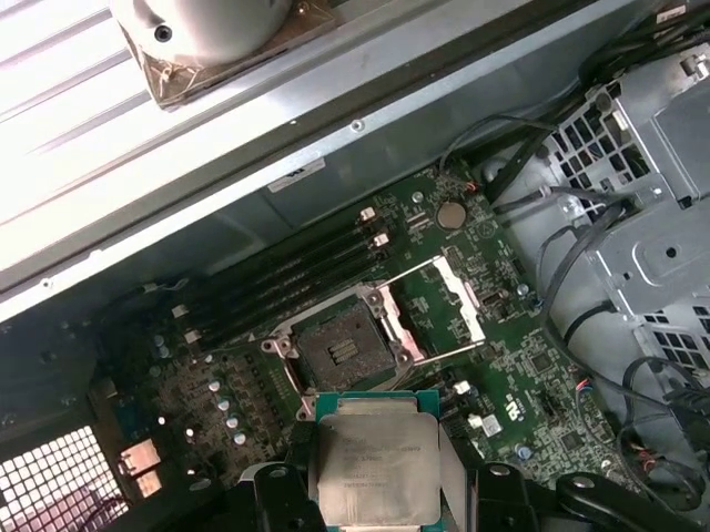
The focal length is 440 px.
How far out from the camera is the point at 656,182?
9.66 inches

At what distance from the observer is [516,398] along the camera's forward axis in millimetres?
311

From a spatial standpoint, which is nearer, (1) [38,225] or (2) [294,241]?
(2) [294,241]

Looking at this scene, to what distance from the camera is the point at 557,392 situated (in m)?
0.31

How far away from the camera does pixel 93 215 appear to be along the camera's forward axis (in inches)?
13.85

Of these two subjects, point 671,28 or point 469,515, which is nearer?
point 469,515

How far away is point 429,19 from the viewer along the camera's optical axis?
351mm

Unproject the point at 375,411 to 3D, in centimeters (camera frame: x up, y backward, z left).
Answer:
(-5.0, -15.6, -0.8)

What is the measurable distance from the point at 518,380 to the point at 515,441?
0.04m

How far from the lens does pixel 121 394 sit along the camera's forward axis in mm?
314

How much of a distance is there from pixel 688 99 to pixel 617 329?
16.3 cm

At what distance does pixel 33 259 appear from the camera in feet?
0.57

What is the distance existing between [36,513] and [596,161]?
378 mm

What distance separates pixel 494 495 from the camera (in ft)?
0.33

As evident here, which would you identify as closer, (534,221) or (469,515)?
(469,515)

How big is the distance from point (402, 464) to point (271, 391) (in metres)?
0.18

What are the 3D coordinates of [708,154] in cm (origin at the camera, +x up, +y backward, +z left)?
(6.4, -23.8, -19.5)
